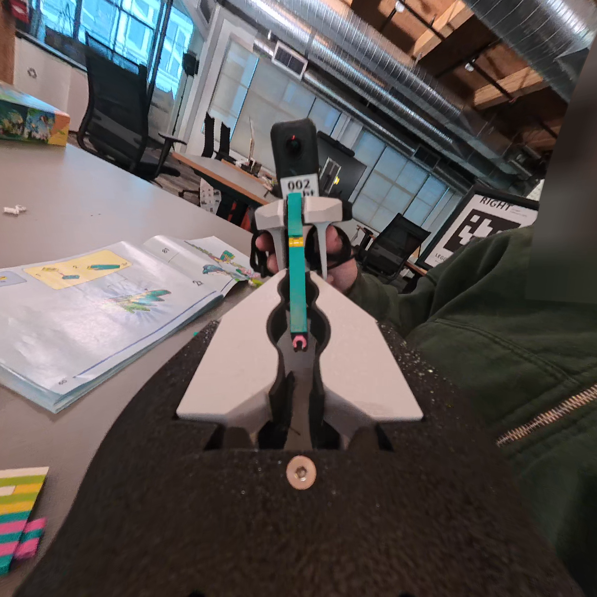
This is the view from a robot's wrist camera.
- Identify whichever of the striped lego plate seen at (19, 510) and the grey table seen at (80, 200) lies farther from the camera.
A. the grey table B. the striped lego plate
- A. the grey table
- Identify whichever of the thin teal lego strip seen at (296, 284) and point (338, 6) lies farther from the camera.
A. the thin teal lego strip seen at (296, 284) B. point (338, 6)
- B. point (338, 6)
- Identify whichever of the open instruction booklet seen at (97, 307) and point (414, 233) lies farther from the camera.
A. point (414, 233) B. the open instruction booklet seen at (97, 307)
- A. point (414, 233)
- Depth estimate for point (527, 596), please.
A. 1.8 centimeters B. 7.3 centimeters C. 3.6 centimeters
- C. 3.6 centimeters
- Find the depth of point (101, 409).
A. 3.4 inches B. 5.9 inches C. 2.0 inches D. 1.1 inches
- B. 5.9 inches
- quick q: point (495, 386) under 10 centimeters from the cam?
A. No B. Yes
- A. No
